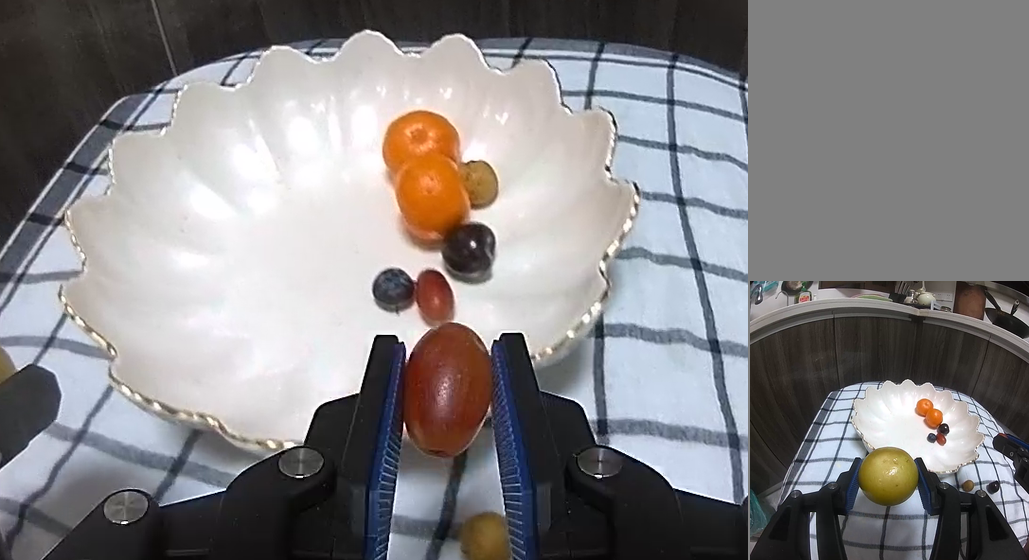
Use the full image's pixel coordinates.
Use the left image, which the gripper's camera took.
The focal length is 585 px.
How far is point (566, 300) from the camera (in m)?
0.246
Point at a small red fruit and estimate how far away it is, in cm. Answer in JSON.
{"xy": [435, 292], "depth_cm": 27.4}
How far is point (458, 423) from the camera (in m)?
0.118
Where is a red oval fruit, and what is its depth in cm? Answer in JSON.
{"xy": [449, 399], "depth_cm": 11.8}
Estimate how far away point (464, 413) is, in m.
0.118
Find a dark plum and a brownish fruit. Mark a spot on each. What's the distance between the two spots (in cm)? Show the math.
Dark plum: at (470, 250), depth ≈ 28.8 cm
Brownish fruit: at (482, 181), depth ≈ 32.8 cm
Gap across the image ≈ 3.6 cm
Depth gap = 32.8 - 28.8 = 4.0 cm
Total distance = sqrt(gap across the image^2 + depth gap^2) = sqrt(3.6^2 + 4.0^2) = 5.4 cm
